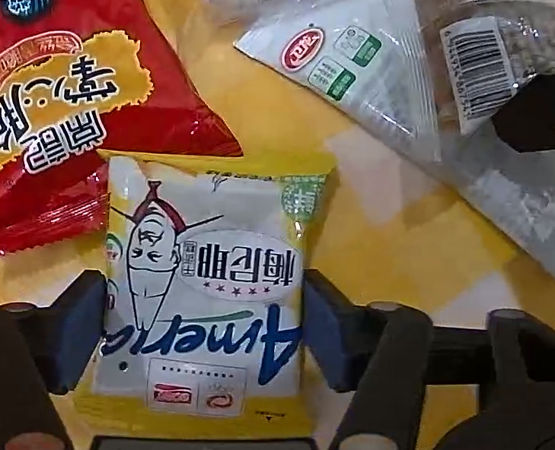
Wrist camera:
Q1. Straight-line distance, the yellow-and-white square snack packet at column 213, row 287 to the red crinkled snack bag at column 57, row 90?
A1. The Euclidean distance from the yellow-and-white square snack packet at column 213, row 287 to the red crinkled snack bag at column 57, row 90 measures 7.6 cm.

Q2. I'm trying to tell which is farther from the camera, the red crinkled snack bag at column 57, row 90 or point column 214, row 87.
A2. Of the two, the red crinkled snack bag at column 57, row 90 and point column 214, row 87, the farther is point column 214, row 87.

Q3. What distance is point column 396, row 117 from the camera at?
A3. The estimated depth of point column 396, row 117 from the camera is 17.5 cm.

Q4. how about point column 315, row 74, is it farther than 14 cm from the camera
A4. yes

